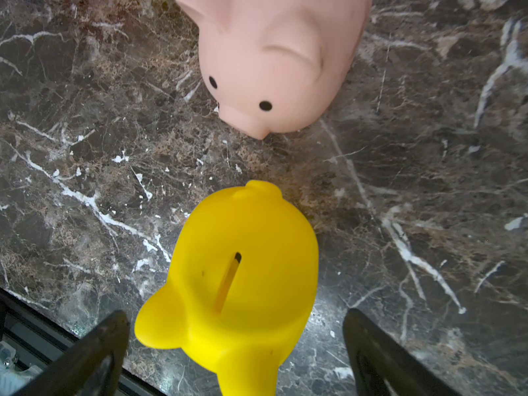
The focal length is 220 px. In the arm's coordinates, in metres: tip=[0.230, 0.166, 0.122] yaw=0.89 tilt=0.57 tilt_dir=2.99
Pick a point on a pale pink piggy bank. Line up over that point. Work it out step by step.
Pale pink piggy bank: at (277, 48)
Spot straight below the gripper: (249, 302)
Error right in the image ≈ 0.014 m
Error up in the image ≈ 0.117 m
Image right, in the arm's axes = (cos(yaw), sin(yaw)) = (cos(0.89), sin(0.89)) = (0.629, 0.777)
Image up, in the arm's axes = (-sin(yaw), cos(yaw)) = (-0.777, 0.629)
Move = error right * image right + error up * image up = 0.014 * (0.629, 0.777) + 0.117 * (-0.777, 0.629) = (-0.082, 0.084) m
Target = tip + move = (0.230, 0.166) + (-0.082, 0.084) = (0.148, 0.250) m
Length of the move = sqrt((-0.082)^2 + 0.084^2) = 0.117 m
Lined up before the move (within 0.02 m)? 0.117 >= 0.02, so no
